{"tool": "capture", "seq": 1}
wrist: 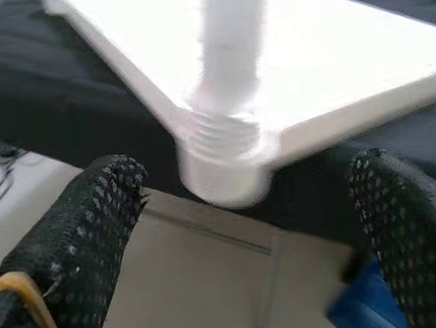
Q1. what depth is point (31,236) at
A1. Approximately 6.3 cm.

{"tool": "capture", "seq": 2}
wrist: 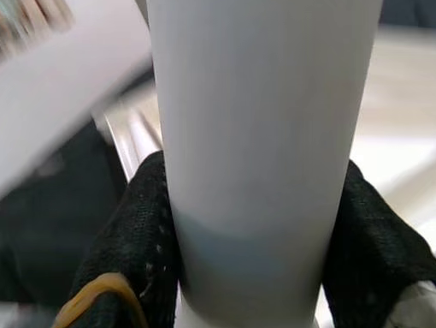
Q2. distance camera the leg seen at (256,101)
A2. Close to 5.2 cm.

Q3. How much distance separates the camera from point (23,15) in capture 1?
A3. Depth: 51.5 cm.

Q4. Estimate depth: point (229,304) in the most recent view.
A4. Around 7.1 cm.

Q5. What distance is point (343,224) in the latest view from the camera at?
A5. 6.8 cm or so.

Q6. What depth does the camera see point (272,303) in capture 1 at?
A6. Estimated at 91.0 cm.

